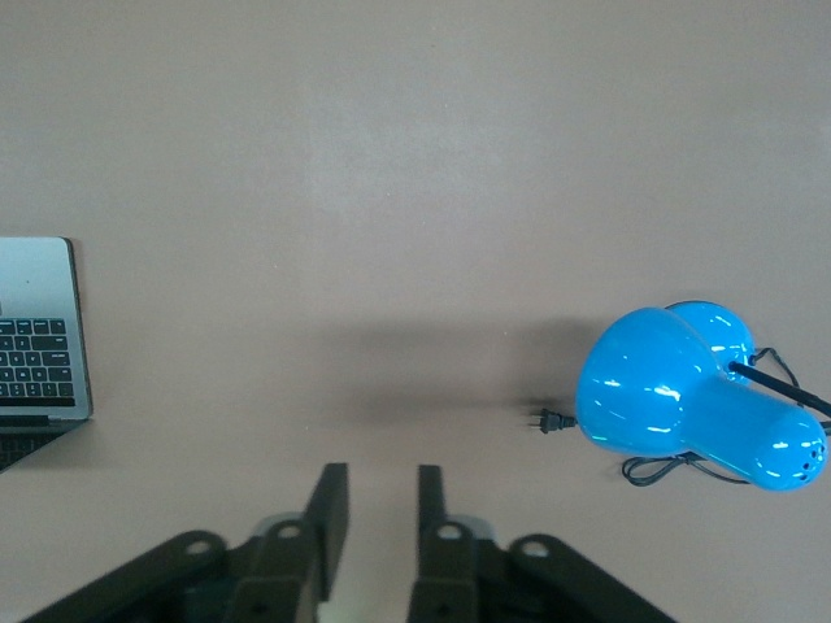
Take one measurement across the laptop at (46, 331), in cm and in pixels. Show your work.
True size ≈ 22.3 cm
Endpoints: (46, 238), (46, 443)
Size in the image = 443 - 238 = 205 px
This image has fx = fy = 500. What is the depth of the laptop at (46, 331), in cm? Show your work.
Depth = focal length * true size / size in the image = 500 * 22.3 / 205 = 54.4 cm
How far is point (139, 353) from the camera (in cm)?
57.2
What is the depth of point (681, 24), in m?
0.510
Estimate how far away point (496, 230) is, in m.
0.548
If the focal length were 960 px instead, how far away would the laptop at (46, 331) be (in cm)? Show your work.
Depth = focal length * true size / size in the image = 960 * 22.3 / 205 = 104.4 cm
